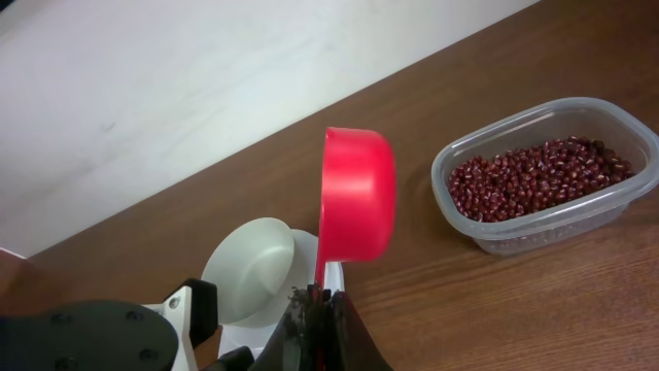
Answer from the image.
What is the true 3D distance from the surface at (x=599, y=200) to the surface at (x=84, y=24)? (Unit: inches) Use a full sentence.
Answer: The surface at (x=599, y=200) and the surface at (x=84, y=24) are 27.6 inches apart.
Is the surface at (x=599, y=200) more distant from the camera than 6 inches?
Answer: yes
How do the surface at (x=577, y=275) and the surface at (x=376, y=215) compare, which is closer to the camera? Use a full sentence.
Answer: Comparing the surface at (x=577, y=275) and the surface at (x=376, y=215), the smaller distance from the camera belongs to the surface at (x=376, y=215).
